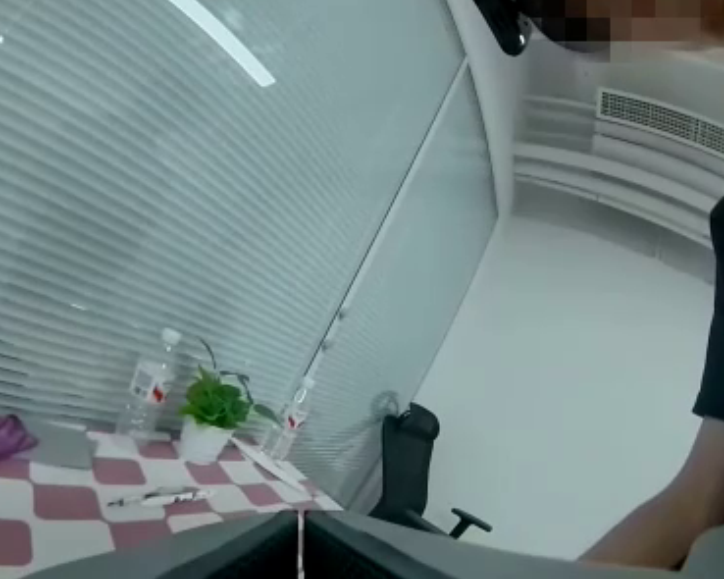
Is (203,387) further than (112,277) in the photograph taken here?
Yes

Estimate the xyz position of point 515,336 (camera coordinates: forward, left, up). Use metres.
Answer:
(1.795, -0.955, -0.255)

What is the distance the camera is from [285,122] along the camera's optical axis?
609 mm

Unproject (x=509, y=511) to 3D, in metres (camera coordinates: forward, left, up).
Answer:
(1.374, -0.928, -1.208)

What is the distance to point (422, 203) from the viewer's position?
1.161 metres

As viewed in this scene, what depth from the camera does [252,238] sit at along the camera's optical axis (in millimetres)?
609

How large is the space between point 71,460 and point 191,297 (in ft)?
1.189

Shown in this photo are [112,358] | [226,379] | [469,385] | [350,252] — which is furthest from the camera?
[469,385]

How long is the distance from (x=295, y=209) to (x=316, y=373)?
0.508 m

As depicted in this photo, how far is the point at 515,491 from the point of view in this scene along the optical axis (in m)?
1.419

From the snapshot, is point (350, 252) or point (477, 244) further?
point (477, 244)

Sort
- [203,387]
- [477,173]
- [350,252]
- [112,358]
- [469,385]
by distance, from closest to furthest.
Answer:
[112,358], [203,387], [350,252], [477,173], [469,385]

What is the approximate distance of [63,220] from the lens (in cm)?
31.7

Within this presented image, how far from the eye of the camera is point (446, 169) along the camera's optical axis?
4.119ft

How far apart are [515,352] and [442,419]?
60.4 cm

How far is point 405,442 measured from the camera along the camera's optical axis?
4.901 feet

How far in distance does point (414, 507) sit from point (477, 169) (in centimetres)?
181.9

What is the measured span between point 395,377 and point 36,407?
137.4cm

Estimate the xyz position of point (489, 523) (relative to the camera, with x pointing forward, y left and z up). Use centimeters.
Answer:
(136.9, -82.3, -129.1)

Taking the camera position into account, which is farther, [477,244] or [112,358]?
[477,244]

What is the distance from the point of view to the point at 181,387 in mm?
530

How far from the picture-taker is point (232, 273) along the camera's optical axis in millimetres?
588

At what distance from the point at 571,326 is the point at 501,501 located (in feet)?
3.712
